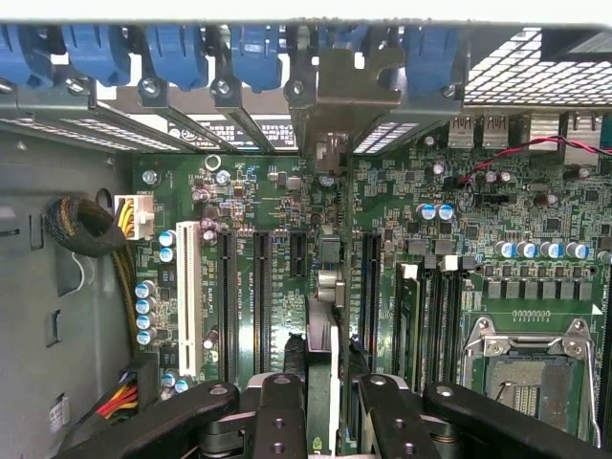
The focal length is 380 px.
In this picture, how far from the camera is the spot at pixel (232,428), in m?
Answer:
Around 0.091 m.
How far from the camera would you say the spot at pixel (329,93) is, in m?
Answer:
Around 0.101 m.
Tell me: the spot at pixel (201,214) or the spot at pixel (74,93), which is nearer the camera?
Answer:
The spot at pixel (74,93).
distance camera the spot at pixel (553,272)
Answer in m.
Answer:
Around 0.215 m.
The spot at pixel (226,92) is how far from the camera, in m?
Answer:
Around 0.102 m.
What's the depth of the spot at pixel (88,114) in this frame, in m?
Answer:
Around 0.108 m.
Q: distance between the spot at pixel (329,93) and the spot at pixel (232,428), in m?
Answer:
Around 0.089 m.
